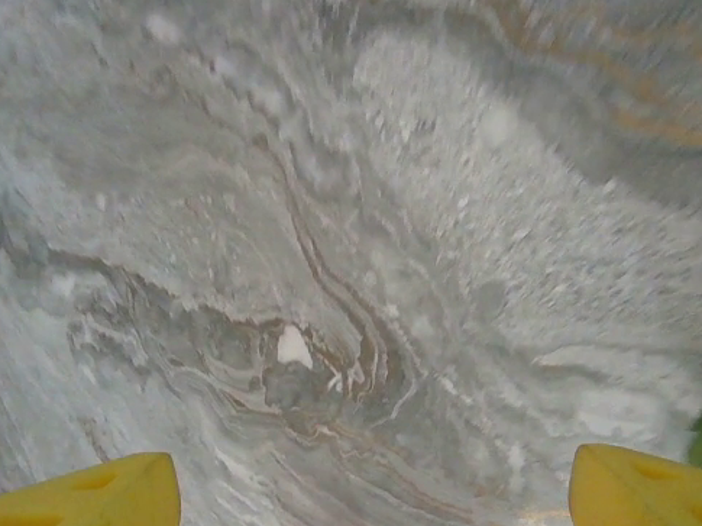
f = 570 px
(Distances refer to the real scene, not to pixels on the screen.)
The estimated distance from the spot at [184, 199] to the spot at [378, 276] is 0.129 metres.
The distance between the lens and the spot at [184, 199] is 0.291 metres.
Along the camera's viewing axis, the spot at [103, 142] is 0.342 metres out.
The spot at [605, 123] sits 0.156 metres from the camera.
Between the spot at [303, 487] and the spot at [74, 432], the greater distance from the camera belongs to the spot at [74, 432].
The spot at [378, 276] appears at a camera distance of 0.212 metres.
